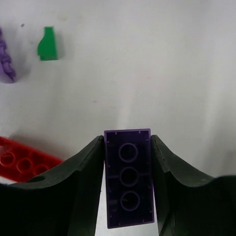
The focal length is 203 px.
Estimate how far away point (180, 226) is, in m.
0.06
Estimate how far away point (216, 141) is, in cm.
26.7
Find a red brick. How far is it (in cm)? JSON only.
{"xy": [19, 158], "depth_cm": 18.4}
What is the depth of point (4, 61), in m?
0.19
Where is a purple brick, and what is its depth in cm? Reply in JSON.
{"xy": [128, 182], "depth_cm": 13.0}
